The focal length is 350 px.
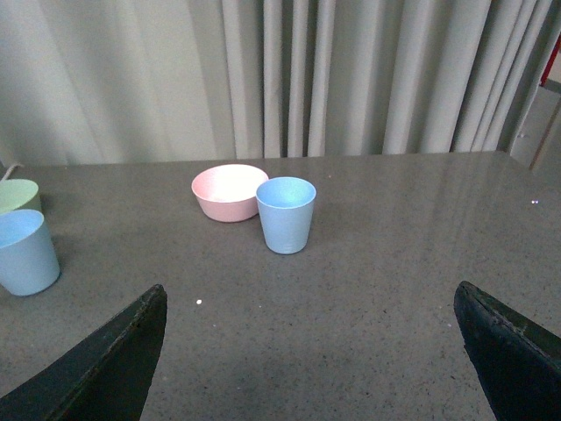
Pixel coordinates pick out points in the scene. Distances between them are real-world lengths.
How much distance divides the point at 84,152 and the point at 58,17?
0.805 feet

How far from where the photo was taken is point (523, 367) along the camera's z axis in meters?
0.075

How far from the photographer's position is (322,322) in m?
0.374

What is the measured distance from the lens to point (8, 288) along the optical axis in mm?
403

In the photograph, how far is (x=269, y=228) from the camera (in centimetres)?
44.7

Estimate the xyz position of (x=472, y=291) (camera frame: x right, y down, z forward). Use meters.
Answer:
(0.051, 0.021, 0.092)

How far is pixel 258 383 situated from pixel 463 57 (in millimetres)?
625

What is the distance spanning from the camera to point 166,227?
0.525 metres

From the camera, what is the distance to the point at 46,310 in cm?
39.3

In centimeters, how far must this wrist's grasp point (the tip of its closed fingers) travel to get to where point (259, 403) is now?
24.8

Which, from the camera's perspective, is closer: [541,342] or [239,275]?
[541,342]

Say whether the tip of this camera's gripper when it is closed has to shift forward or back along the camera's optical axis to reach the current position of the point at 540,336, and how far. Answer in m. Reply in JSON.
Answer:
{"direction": "back", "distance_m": 0.026}

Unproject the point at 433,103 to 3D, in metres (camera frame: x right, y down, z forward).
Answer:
(0.301, -0.218, 0.683)

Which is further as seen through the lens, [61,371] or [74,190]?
[74,190]

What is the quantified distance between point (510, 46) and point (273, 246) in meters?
0.543

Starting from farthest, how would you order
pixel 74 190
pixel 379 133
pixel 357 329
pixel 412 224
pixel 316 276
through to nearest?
pixel 379 133 → pixel 74 190 → pixel 412 224 → pixel 316 276 → pixel 357 329

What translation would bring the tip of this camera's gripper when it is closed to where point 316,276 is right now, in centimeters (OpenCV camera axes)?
(3.7, 5.4, 33.1)

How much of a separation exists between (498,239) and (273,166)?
0.400 metres

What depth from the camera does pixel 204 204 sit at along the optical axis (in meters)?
0.526

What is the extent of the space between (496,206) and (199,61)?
0.558 meters

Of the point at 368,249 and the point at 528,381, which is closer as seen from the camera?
the point at 528,381

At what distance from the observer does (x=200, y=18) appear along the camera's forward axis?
575mm

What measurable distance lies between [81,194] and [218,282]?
0.355m

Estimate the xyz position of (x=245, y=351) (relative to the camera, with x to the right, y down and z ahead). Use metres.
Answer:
(-0.035, 0.136, 0.346)

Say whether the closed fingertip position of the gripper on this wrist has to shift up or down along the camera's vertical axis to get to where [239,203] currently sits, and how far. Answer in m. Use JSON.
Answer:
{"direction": "up", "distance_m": 0.038}

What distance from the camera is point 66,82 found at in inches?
24.47

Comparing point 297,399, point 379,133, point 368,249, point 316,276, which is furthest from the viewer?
point 379,133
